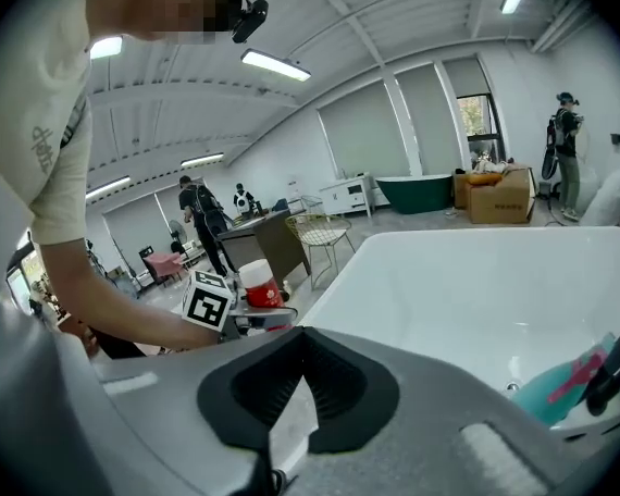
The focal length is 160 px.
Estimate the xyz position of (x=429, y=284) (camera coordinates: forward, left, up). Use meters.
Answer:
(0.707, -0.590, -0.178)

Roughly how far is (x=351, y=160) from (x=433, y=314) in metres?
3.286

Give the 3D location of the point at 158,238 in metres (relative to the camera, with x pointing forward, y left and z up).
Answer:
(3.868, 4.544, 0.296)

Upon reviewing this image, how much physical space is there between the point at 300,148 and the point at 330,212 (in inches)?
67.79

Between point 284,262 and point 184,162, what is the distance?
3.635 metres

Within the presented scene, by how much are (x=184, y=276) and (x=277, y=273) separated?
3.227m

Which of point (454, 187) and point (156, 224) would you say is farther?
point (156, 224)

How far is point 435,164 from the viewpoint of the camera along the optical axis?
236.1 centimetres

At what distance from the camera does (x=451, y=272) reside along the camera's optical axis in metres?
0.617

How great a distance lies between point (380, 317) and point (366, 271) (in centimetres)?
23.3

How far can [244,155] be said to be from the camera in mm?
4457

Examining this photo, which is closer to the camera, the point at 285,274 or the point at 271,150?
the point at 285,274

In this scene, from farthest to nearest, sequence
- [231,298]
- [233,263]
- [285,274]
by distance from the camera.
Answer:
[233,263], [285,274], [231,298]

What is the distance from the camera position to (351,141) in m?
2.998

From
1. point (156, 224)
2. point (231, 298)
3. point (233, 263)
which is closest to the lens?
point (231, 298)

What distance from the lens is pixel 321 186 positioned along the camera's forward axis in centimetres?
374.4

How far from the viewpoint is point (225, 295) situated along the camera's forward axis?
221 millimetres

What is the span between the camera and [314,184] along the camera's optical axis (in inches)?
149.50

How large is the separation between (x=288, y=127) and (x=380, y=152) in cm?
220.6

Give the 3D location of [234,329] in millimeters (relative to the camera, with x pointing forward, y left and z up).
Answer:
(235, 122, -131)

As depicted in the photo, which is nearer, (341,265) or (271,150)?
(341,265)

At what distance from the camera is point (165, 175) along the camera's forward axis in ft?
12.205

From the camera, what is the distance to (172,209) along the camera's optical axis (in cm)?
408.6
